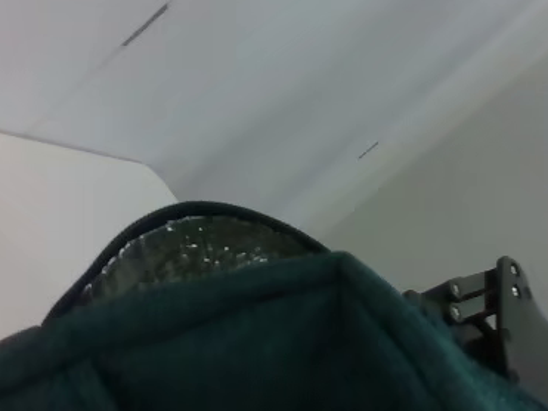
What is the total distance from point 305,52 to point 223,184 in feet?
0.804

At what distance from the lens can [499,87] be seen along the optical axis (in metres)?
1.574

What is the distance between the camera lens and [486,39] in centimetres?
120.8

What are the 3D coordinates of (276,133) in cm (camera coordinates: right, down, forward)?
(0.3, -7.9, 99.8)

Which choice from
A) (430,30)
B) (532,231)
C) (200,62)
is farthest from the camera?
(532,231)

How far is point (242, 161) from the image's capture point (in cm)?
101.3

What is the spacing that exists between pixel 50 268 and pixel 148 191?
25.1cm

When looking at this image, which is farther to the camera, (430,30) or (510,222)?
(510,222)

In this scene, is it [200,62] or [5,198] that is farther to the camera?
[200,62]

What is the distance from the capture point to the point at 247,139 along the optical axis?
960mm

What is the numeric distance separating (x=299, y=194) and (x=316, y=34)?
494 mm

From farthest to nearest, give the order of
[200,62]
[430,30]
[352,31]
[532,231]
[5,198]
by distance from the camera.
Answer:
[532,231] > [430,30] > [352,31] > [200,62] > [5,198]

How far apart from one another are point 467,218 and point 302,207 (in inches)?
15.24

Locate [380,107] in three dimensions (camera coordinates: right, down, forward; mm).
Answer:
(138, -128, 1170)

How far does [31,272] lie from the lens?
21.88 inches

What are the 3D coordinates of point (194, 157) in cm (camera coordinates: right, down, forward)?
(-7.9, -4.8, 90.6)

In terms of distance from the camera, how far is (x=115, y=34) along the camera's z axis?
61.9 centimetres

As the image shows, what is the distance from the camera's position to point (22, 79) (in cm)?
59.9

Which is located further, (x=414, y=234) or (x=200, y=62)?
(x=414, y=234)

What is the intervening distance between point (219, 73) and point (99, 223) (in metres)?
0.173

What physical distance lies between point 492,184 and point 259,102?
32.80 inches

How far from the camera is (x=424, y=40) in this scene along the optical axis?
3.419 ft

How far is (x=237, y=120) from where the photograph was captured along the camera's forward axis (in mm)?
894
